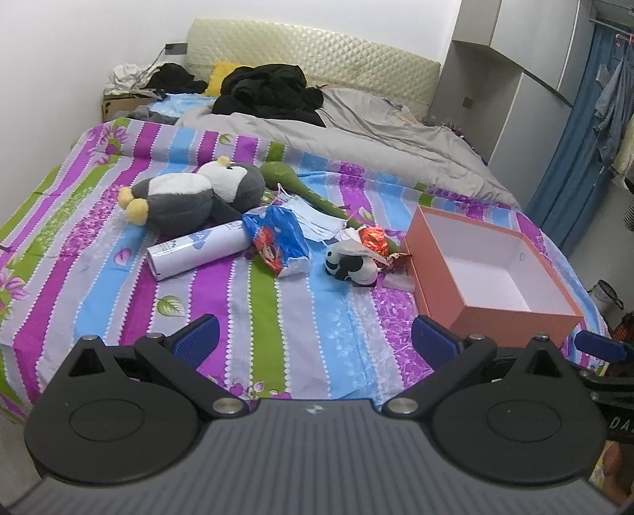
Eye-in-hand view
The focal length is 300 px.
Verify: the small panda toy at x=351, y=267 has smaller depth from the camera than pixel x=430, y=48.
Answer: Yes.
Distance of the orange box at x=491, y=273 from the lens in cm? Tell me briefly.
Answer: Roughly 67.8 centimeters.
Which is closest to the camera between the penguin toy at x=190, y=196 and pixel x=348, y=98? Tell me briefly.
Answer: The penguin toy at x=190, y=196, I think.
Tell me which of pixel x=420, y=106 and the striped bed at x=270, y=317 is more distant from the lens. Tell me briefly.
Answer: The farther one is pixel x=420, y=106.
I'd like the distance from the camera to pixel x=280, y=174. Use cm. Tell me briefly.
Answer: 78.2 centimeters or so.
